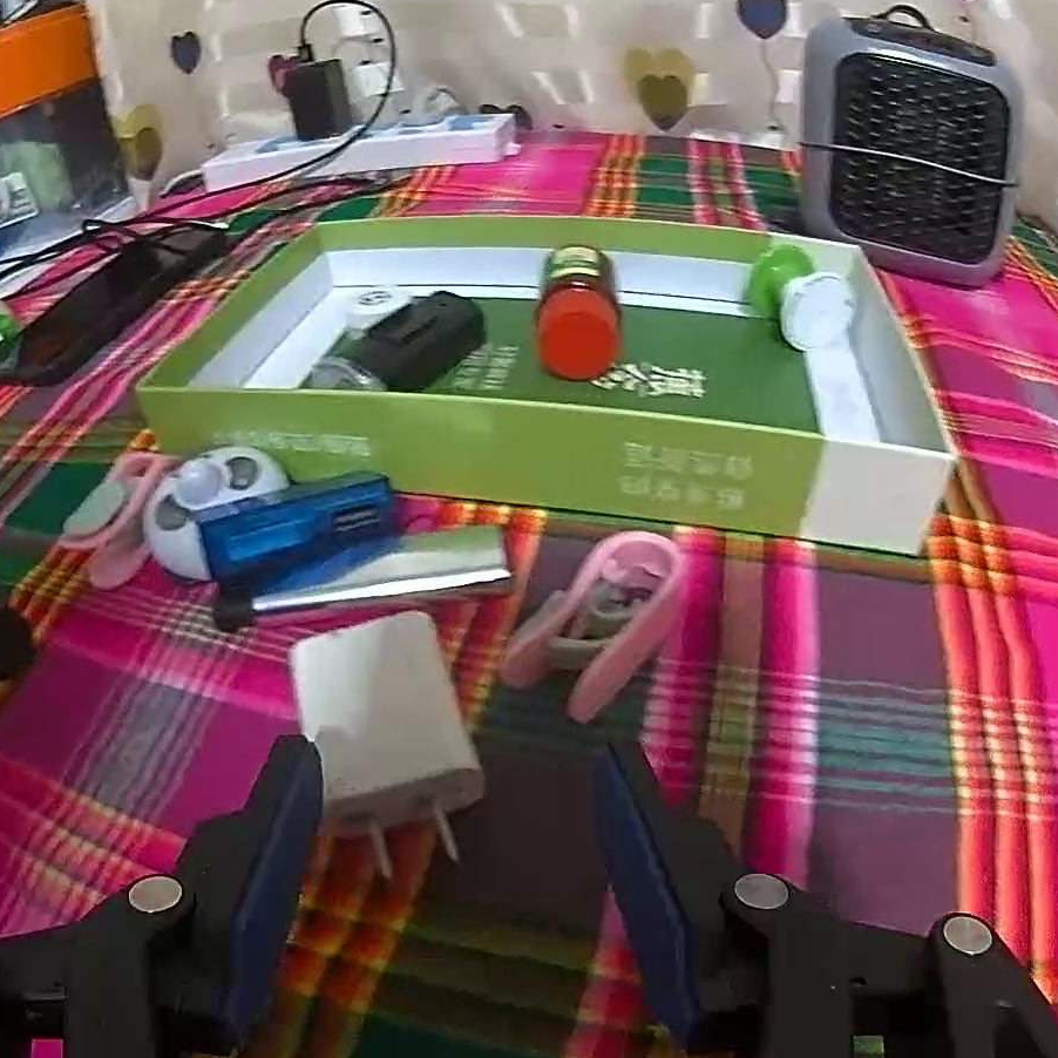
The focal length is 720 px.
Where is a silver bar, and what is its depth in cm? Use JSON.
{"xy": [409, 578], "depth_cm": 17.8}
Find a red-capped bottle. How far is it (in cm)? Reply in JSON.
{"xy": [580, 314], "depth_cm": 22.2}
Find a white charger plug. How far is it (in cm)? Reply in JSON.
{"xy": [386, 719], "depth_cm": 13.9}
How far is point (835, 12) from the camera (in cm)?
36.9
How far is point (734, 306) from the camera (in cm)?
27.1
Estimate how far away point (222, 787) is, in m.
0.153
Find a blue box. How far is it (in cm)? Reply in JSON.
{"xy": [298, 531], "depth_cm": 18.0}
